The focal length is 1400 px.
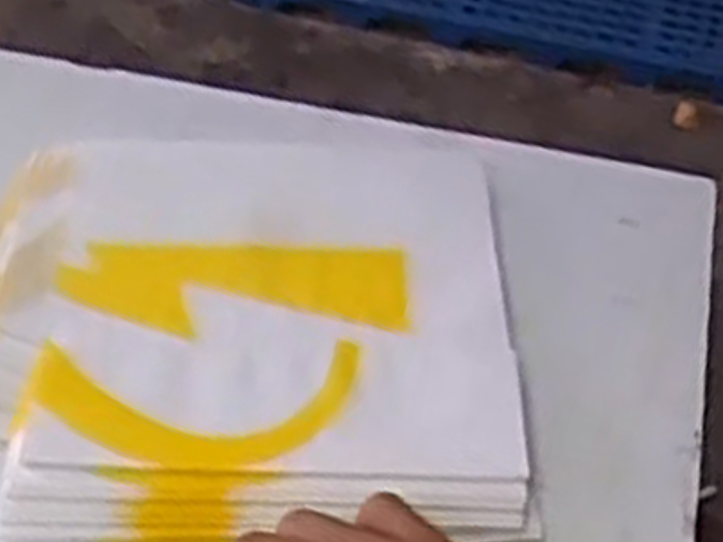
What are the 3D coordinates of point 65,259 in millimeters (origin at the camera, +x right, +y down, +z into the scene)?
(-118, -5, 557)

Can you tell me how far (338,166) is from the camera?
23.81 inches

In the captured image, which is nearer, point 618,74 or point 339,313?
point 339,313

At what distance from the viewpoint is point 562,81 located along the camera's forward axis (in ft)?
6.72

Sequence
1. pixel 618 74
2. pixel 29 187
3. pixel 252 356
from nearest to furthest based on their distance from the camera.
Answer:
pixel 252 356, pixel 29 187, pixel 618 74

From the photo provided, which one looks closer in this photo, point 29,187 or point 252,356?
point 252,356

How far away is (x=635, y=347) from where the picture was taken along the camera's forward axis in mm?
554

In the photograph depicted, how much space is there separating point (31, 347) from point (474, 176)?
20.6cm

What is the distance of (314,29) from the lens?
2179mm

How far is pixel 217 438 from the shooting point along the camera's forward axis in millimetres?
490

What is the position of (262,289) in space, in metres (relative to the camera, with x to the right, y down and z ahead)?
(-0.039, 0.007, 0.552)

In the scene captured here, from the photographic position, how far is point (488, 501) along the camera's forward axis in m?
0.48

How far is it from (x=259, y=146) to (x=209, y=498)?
0.19 meters

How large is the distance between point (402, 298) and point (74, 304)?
12.7 cm

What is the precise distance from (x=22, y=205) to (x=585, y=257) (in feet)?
0.77

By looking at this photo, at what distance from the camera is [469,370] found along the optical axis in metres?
0.52

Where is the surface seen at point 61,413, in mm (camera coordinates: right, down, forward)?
(-105, 50, 494)

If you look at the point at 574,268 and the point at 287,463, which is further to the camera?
the point at 574,268

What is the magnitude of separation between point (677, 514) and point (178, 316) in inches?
7.79

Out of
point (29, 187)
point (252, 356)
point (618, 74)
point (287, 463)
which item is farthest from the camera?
point (618, 74)

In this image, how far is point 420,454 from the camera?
48.5cm

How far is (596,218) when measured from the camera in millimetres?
609

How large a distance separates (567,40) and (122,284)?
5.378 ft
